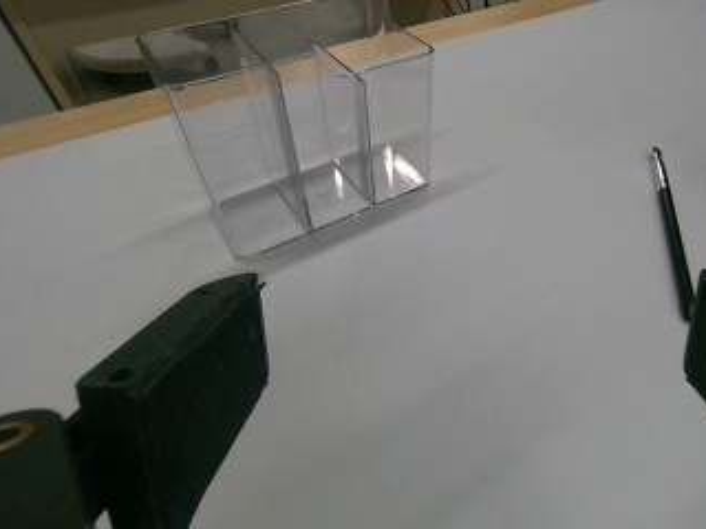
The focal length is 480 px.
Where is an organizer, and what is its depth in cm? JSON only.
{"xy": [301, 100], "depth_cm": 21.8}
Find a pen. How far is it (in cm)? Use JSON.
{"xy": [674, 236], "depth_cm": 26.9}
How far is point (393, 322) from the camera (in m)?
0.232
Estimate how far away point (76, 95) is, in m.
1.319
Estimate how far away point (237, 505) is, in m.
0.174
